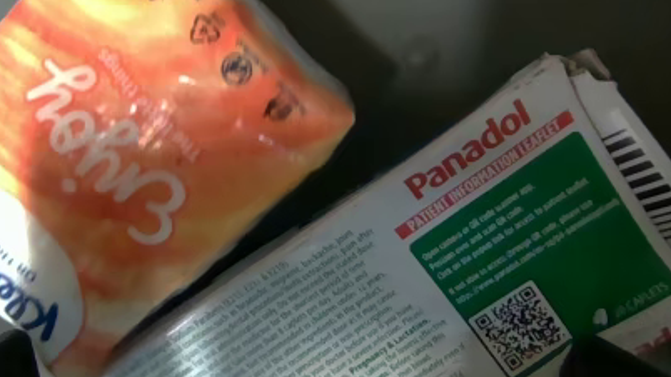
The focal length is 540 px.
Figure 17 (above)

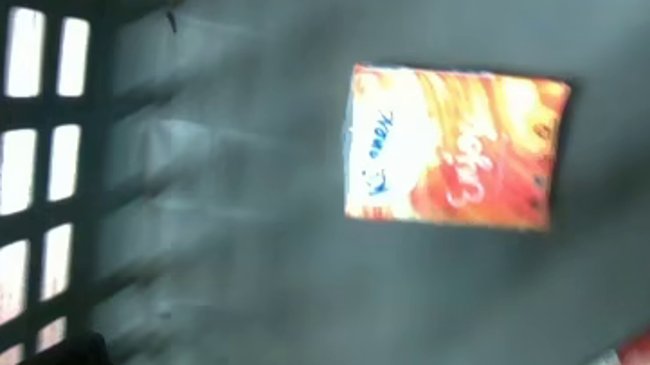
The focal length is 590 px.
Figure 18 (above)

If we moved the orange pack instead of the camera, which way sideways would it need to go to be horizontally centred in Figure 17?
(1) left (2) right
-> (2) right
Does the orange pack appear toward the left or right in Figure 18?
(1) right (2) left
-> (1) right
